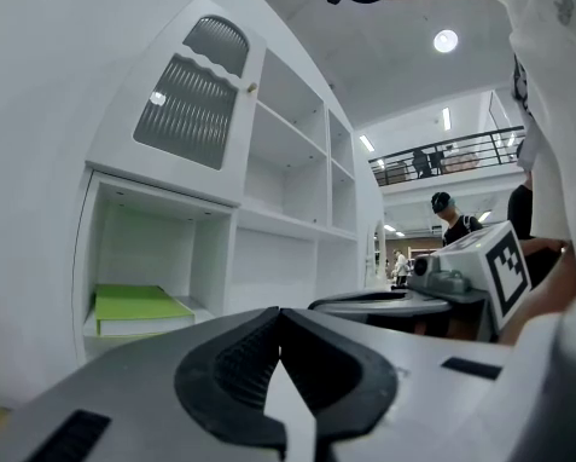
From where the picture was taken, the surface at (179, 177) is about 28.4cm away.
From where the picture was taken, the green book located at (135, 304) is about 28.2cm away.
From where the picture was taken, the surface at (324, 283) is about 99.8cm away.
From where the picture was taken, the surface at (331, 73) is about 387.5cm away.
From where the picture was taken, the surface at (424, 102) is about 366.2cm away.
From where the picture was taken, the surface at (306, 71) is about 115.3cm away.
